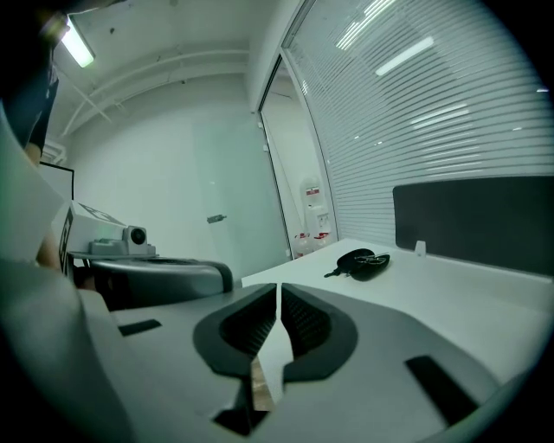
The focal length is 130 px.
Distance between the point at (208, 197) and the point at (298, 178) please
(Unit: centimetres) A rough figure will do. I get 127 centimetres.
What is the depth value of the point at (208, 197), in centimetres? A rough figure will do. It's about 134 centimetres away.
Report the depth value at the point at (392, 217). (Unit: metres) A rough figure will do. Close to 0.43 metres.
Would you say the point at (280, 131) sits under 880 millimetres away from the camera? No.
